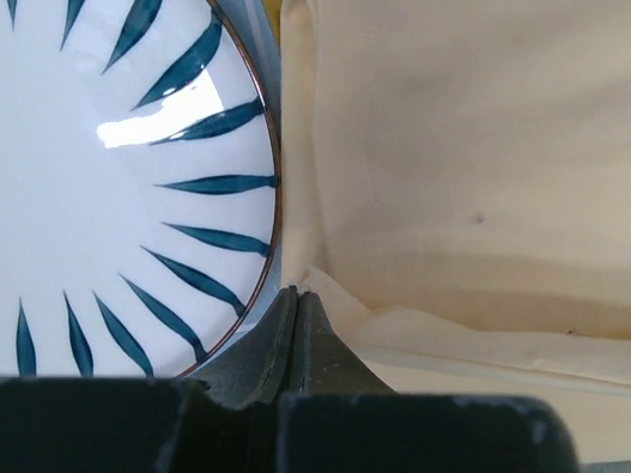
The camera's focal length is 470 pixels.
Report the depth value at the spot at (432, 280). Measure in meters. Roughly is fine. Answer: 0.21 meters
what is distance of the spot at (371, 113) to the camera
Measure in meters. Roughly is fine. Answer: 0.18 meters
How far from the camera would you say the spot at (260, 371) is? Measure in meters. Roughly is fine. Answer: 0.08 meters
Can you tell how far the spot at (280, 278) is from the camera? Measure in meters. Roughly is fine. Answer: 0.20 meters
